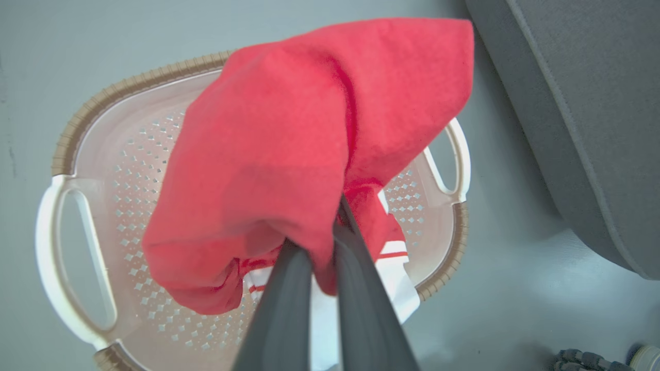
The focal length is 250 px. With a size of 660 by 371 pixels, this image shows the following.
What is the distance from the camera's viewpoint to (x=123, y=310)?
0.187m

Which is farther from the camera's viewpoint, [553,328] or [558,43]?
[553,328]

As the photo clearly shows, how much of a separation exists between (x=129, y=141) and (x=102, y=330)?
0.147 meters

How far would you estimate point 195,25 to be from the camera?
1.178 ft

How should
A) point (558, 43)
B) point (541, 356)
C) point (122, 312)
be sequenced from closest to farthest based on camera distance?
point (122, 312) → point (558, 43) → point (541, 356)

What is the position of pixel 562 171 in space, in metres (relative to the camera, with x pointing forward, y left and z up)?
(0.326, -0.314, 0.009)

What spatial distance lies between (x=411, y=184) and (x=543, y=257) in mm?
349

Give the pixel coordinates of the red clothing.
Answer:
[289,129]

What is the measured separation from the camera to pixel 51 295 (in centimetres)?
14.2

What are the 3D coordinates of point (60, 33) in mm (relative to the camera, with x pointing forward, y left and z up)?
(317, 365, 197)

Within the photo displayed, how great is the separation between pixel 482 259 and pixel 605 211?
16.4cm

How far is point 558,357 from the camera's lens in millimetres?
360

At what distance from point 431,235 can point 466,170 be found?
0.068 meters

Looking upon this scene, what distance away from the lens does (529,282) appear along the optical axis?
396 millimetres

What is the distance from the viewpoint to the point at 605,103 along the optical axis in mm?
255

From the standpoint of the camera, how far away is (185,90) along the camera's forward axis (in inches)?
7.97

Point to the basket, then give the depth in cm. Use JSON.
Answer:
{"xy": [129, 88], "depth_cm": 17.9}

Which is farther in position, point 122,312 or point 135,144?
point 135,144

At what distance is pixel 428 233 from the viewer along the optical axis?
225 mm
